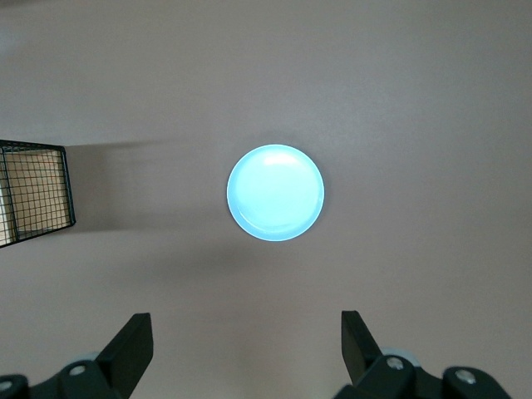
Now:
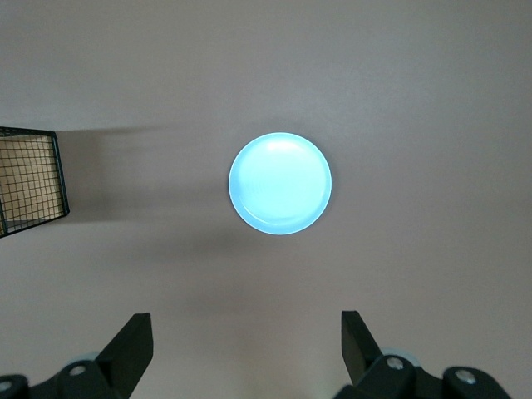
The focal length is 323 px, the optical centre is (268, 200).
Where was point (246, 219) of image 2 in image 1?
[244, 227]
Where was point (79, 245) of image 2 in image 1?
[84, 254]
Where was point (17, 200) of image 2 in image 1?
[28, 209]
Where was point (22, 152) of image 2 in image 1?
[33, 165]
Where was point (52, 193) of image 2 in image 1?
[60, 204]
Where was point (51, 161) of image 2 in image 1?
[59, 174]
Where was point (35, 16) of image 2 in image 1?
[49, 42]
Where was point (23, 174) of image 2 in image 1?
[34, 186]
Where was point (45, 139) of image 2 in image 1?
[55, 153]
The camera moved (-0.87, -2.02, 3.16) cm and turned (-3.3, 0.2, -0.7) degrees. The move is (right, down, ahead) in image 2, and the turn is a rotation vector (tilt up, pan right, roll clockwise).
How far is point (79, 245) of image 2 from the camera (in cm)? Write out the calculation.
In image 1: (84, 254)
Lens distortion: small
Without the rotation = (84, 254) rotated by (3.3, -0.2, 0.7) degrees = (83, 233)
Shift in y = 233 − 245 = -12 px
Pixels from centre = 233 − 200 = 33 px
Depth = (focal length × move down − pixels from centre × move ahead) ÷ shift = (323 × (-2.02) − 33 × 3.16) ÷ (-12) = (-652.46 − 104.28) ÷ (-12) = -756.74 ÷ (-12) = 63.1 cm
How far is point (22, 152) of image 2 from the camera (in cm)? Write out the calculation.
In image 1: (33, 165)
Lens distortion: small
Without the rotation = (33, 165) rotated by (3.3, -0.2, 0.7) degrees = (30, 143)
Shift in y = 143 − 152 = -9 px, too small to triangulate
Estimated depth ≈ 54.4 cm
